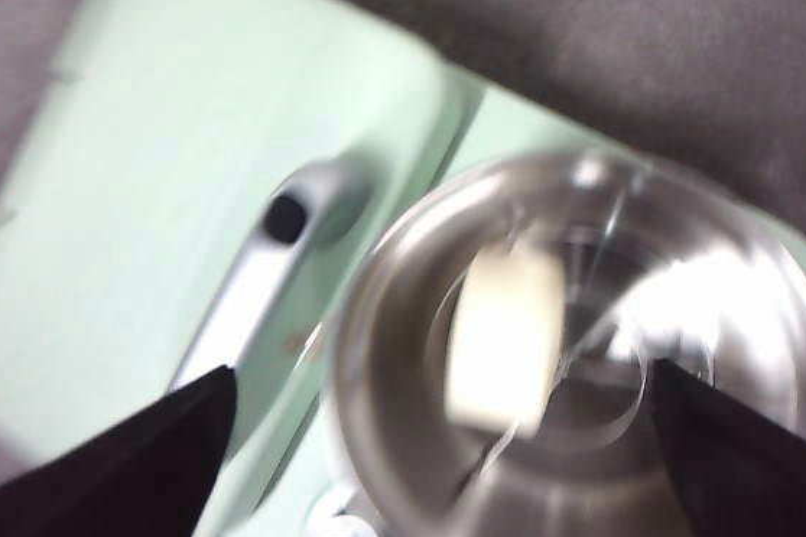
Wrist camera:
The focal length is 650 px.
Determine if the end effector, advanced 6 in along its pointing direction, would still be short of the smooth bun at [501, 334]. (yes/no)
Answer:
no
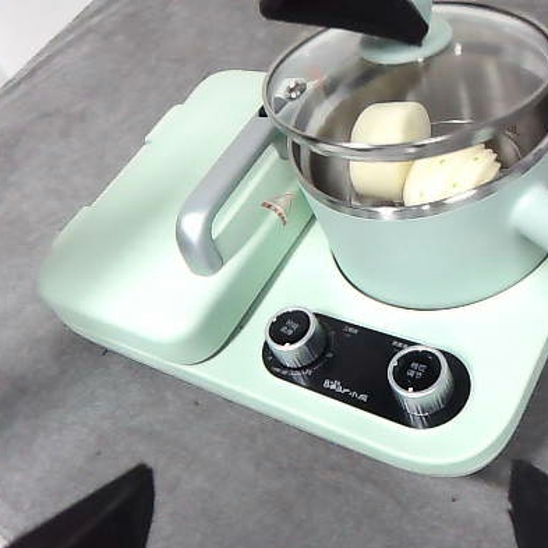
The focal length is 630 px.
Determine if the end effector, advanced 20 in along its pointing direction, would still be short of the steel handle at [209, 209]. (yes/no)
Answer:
no
